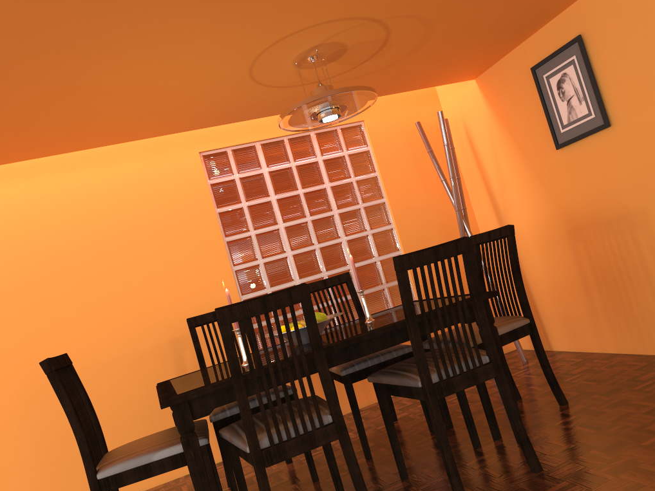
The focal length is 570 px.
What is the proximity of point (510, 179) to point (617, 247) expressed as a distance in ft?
2.63

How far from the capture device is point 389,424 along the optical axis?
213cm

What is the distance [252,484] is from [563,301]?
196 cm

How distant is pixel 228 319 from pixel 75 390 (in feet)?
2.75

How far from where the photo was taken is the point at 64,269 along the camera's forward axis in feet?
9.92

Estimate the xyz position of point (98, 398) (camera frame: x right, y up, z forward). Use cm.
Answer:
(-120, -80, 298)

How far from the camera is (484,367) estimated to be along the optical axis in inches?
74.0

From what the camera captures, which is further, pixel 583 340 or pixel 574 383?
pixel 583 340

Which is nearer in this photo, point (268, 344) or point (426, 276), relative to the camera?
point (268, 344)

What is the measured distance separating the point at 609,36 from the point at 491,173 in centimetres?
115

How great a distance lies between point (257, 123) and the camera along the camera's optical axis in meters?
3.47

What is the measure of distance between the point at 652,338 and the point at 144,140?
112 inches

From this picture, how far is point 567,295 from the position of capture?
126 inches

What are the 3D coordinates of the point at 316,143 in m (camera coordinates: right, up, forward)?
(-0.07, 0.64, 3.59)

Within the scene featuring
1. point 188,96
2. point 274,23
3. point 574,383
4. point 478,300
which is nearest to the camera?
point 478,300

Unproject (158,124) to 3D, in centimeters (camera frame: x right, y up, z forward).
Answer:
(-80, 57, 269)

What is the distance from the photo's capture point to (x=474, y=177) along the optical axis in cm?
374

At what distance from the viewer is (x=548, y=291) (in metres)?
3.35

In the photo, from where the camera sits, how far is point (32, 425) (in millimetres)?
2876

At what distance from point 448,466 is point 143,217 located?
2.16m

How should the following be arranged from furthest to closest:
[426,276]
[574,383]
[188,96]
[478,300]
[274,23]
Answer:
[426,276], [574,383], [188,96], [274,23], [478,300]

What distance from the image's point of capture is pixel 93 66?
1.95m

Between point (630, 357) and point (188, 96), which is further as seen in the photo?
point (630, 357)
